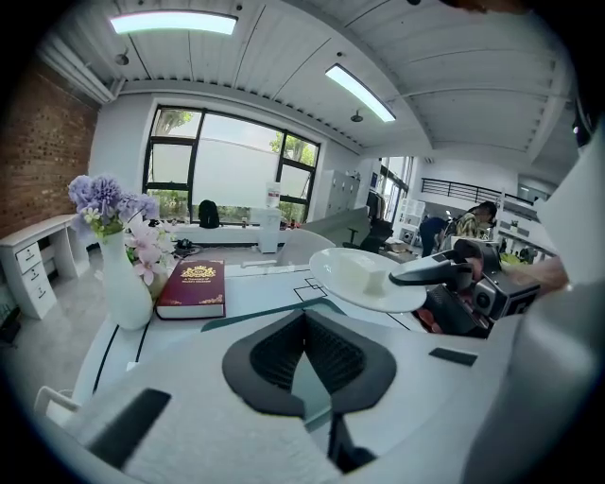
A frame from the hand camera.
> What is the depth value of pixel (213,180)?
2.3 metres
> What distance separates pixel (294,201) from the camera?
3.4 metres
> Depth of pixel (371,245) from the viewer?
2.5 metres
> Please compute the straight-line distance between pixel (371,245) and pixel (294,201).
2.0 metres
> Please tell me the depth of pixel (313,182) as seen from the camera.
3.4 metres
